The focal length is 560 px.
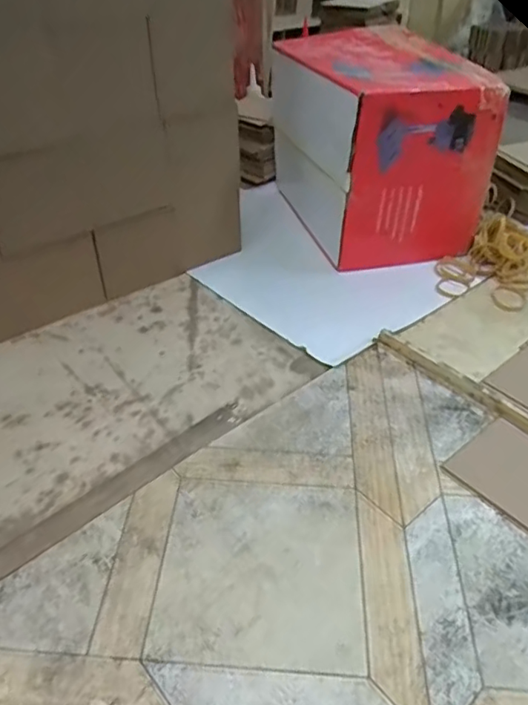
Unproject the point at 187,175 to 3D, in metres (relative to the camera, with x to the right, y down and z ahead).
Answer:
(-0.101, -0.235, 0.752)

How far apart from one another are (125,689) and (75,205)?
1.666ft

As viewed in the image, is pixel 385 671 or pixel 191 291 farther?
pixel 191 291

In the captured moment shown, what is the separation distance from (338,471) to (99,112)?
0.46m

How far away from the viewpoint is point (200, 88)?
713 mm

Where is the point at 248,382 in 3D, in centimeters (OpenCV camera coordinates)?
(-1.8, 3.4, 64.2)

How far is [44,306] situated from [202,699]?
0.54 meters

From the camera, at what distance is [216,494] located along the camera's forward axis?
51.1 centimetres

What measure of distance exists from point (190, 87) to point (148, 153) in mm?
98

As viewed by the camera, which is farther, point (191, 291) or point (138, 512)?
point (191, 291)

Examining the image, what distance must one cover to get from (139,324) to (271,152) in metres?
0.50

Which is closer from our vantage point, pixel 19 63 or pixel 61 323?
pixel 19 63

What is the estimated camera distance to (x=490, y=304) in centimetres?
75.3

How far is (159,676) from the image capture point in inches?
15.38

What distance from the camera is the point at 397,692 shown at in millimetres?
386

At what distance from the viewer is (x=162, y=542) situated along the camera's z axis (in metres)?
0.47

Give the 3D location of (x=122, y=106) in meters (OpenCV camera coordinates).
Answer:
(-0.160, -0.278, 0.638)

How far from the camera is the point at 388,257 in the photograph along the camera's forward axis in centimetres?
83.4

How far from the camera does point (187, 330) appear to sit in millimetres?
725

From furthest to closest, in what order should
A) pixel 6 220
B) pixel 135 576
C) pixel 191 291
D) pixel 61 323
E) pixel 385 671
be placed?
1. pixel 191 291
2. pixel 61 323
3. pixel 6 220
4. pixel 135 576
5. pixel 385 671

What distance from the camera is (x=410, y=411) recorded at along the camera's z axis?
599 millimetres

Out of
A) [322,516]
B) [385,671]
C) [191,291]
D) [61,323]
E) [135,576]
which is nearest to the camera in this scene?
[385,671]

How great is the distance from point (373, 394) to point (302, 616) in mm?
264
